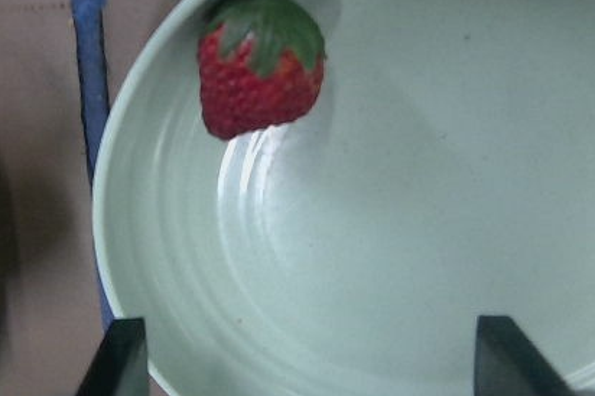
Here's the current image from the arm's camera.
Estimate the straight-line distance from the gripper tips to the plate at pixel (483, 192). Use centimeters.
Answer: 6.8 centimetres
